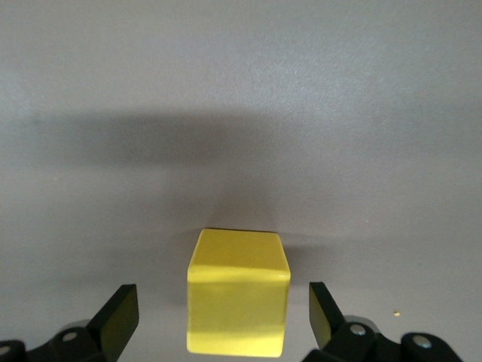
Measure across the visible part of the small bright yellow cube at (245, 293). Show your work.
Physical span ≈ 4.9 cm
Endpoints: (187, 290), (287, 296)
Span in the image = √((287 − 187)² + (296 − 290)²) = 100 px
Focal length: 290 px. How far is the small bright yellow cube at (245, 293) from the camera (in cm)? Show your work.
Distance = focal length × physical span / span in the image = 290 × 4.9 / 100 = 14.2 cm
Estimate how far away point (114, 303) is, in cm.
12.8
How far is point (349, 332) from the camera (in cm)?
10.3
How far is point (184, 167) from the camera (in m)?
0.175
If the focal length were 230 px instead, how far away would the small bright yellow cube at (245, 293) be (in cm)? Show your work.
Distance = focal length × physical span / span in the image = 230 × 4.9 / 100 = 11.3 cm
